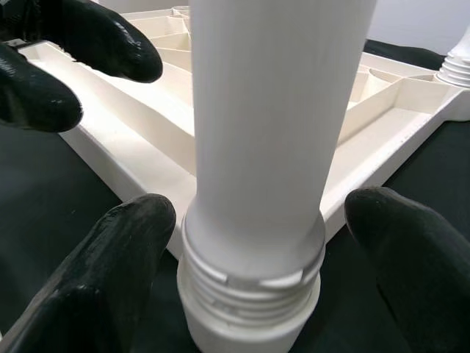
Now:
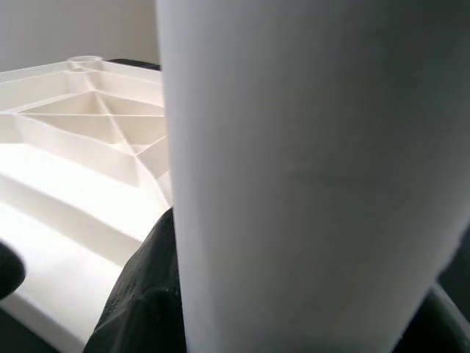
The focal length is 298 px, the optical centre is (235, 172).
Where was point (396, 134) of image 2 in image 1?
out of view
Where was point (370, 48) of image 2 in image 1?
out of view
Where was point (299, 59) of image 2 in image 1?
out of view
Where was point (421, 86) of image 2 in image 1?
out of view
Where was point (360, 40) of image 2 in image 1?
out of view
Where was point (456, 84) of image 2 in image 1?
out of view
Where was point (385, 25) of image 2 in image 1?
out of view
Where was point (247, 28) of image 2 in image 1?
out of view
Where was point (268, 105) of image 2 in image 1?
out of view
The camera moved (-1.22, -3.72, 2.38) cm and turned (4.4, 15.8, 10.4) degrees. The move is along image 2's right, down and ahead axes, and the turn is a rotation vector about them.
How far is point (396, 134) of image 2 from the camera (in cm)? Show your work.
Same point in image 1: out of view, so can't triangulate
Depth by eye ~ 5.0 cm
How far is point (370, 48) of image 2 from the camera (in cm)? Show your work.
Same point in image 1: out of view, so can't triangulate
Depth by eye ~ 4.5 cm
